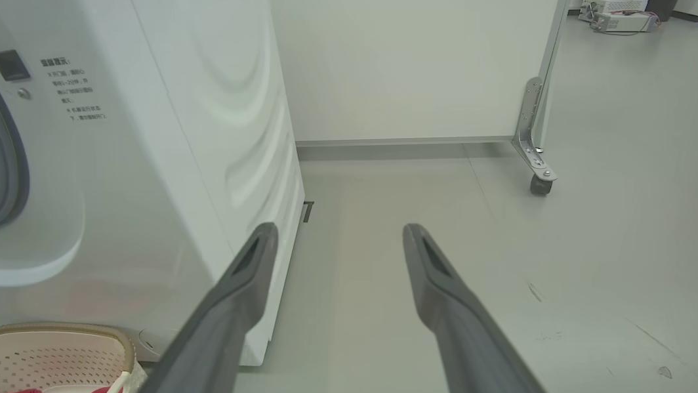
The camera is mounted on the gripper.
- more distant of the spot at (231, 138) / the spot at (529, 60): The spot at (529, 60)
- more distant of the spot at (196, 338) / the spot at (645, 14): The spot at (645, 14)
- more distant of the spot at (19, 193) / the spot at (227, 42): The spot at (227, 42)
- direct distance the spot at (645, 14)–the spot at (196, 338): 3.589m
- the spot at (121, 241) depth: 0.292m
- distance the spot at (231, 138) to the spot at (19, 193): 0.219m
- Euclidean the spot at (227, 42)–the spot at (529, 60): 0.693m
